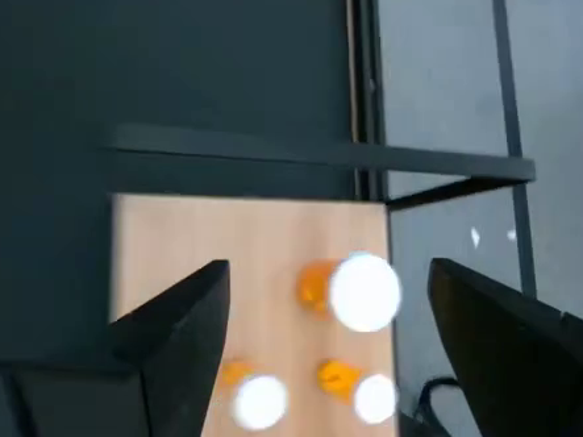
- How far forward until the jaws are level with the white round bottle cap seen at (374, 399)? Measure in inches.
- 3.7 inches.
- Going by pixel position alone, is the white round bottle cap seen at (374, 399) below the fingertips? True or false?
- True.
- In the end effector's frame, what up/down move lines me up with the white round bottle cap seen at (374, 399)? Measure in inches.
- 5.4 inches down.
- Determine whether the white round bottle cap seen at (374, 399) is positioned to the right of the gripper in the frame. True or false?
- true
